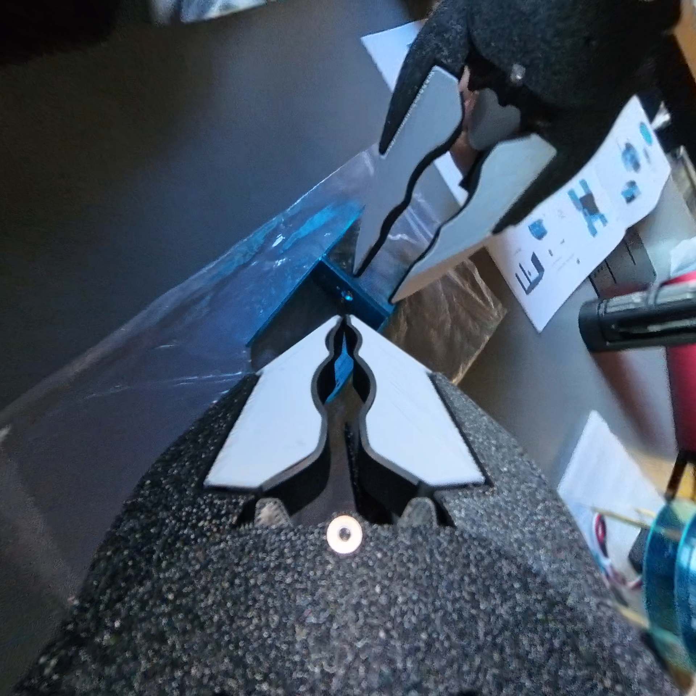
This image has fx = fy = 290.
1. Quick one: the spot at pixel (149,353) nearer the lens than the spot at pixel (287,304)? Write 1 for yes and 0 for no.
1
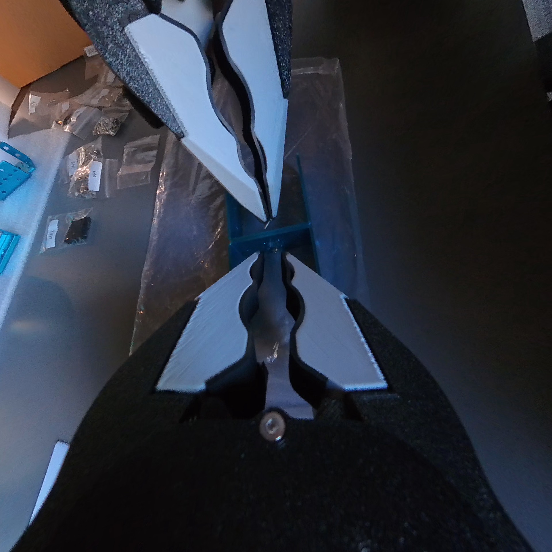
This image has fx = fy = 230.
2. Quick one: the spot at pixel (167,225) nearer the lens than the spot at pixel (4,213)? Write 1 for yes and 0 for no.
1
